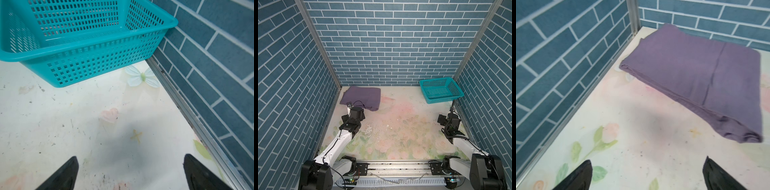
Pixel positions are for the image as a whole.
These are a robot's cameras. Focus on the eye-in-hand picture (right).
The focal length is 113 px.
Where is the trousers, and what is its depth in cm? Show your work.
Position in the image: (699, 75)
Edge pixels: (650, 34), (759, 107)
Apparent size = sqrt((759 - 650)**2 + (107 - 34)**2) = 131 px
Real size ~ 39.0 cm
Depth = focal length * real size / apparent size = 113 * 39.0 / 131 = 33.6 cm
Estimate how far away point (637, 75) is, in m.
0.34
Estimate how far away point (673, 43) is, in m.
0.41
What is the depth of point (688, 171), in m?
0.21
